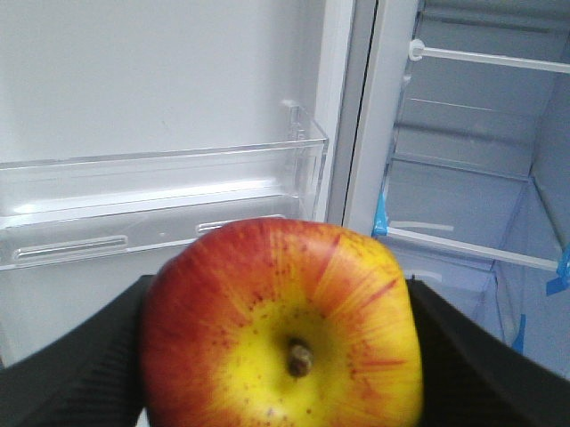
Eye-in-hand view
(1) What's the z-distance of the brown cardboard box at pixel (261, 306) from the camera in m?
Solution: not in frame
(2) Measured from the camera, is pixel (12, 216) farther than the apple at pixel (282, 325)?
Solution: yep
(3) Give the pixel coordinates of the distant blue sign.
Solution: not found
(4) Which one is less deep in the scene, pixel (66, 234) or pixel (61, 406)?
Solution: pixel (61, 406)
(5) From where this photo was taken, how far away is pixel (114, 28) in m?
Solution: about 0.347 m
